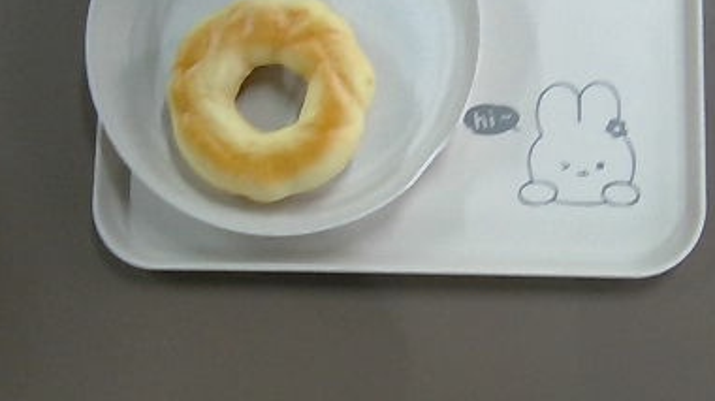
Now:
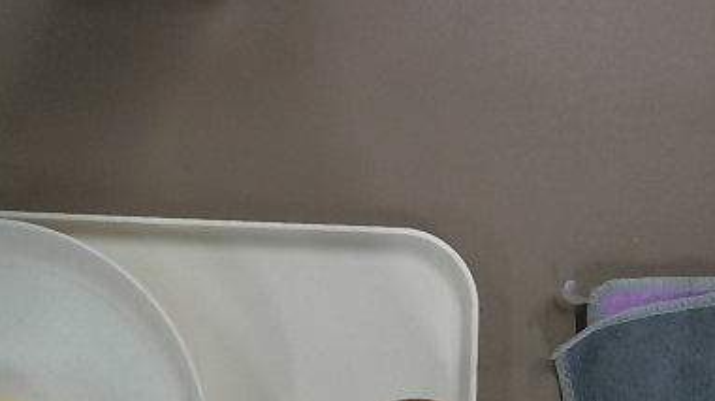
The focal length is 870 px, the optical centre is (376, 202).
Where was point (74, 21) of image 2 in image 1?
out of view
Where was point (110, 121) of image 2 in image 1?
out of view
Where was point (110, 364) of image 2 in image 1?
out of view
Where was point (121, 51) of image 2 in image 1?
out of view
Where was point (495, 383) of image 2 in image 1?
out of view
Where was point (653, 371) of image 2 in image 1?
out of view
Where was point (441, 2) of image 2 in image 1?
out of view
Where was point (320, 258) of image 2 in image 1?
out of view
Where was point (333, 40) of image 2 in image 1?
out of view
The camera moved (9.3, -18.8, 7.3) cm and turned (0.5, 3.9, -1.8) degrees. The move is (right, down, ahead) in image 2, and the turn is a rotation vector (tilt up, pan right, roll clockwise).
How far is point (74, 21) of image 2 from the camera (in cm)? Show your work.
In image 1: out of view, so can't triangulate
Estimated depth ≈ 40.6 cm
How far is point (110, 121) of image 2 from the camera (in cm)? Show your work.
In image 1: out of view, so can't triangulate
Estimated depth ≈ 40.1 cm
